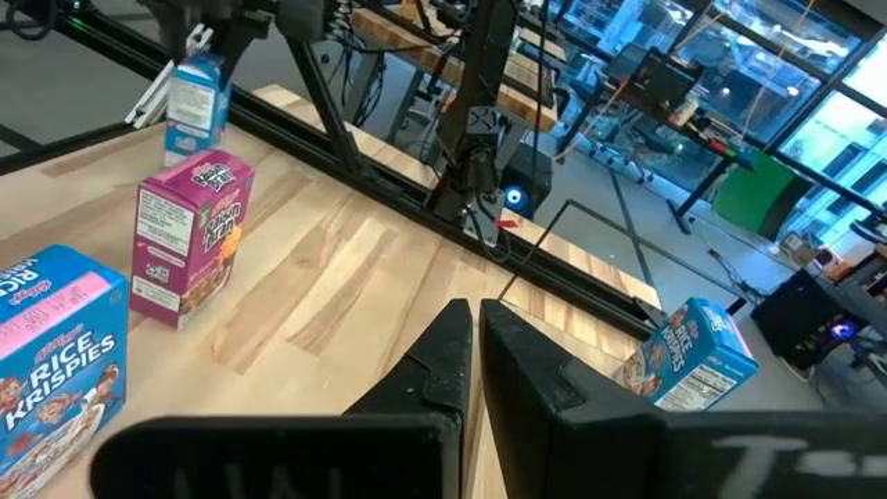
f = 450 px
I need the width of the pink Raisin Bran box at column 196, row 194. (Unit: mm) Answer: Close to 80 millimetres.
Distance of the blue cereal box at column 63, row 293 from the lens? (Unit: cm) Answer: Estimated at 20.2 centimetres.
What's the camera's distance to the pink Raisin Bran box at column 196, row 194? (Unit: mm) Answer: 296 millimetres.
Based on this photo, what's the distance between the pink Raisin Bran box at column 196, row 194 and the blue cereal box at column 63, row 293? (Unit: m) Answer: About 0.109 metres.
